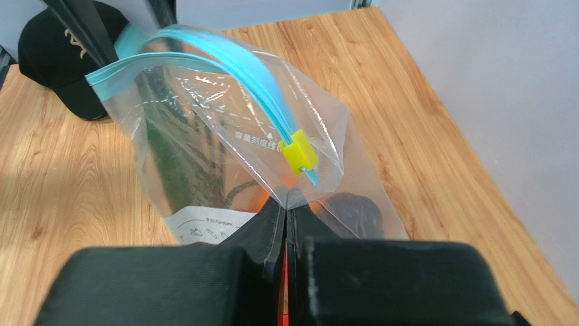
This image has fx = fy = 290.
Which is the closer of the two, the point at [66, 241] or the point at [107, 261]? Answer: the point at [107, 261]
What's the z-distance of the point at [449, 14] from the camera? Answer: ~406mm
Estimate depth: the point at [62, 280]. Answer: ~33mm
Measure the straight-line distance from the point at [66, 241] to the point at [449, 14]. Answer: ~591mm
Okay, the point at [494, 245] versus the point at [198, 307]: which one's closer to the camera? Answer: the point at [198, 307]
What is the distance between the camera and the point at [44, 163]? Answer: ~418mm
